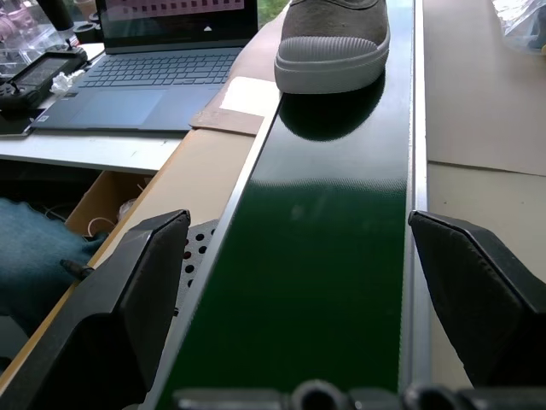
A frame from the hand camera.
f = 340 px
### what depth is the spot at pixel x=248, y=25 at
56.9 cm

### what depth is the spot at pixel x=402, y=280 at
12.6 cm

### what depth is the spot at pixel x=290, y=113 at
21.0 cm

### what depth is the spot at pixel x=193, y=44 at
60.7 cm

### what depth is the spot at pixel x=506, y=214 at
21.5 cm

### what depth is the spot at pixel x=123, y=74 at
58.2 cm

